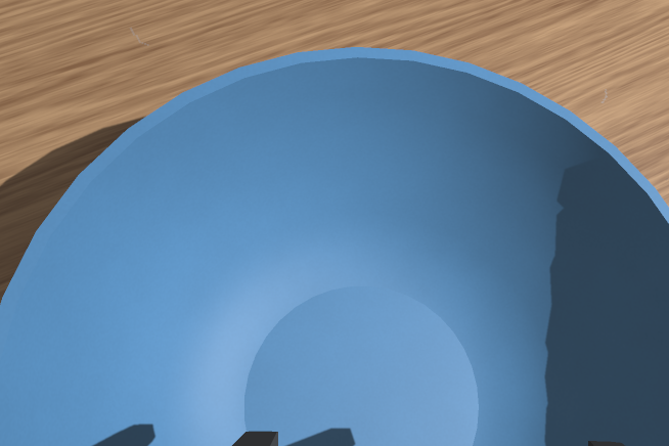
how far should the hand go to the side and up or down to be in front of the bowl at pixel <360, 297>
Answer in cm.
left 1.8 centimeters; up 1.4 centimeters

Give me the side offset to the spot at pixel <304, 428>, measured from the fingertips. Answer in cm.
left 3.4 centimeters

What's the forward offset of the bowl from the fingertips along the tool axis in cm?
about 6.9 centimeters

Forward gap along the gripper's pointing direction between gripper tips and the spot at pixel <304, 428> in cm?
about 5.0 centimeters

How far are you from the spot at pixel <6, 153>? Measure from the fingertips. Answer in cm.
about 15.4 centimeters

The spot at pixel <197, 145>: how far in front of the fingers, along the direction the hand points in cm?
about 3.7 centimeters

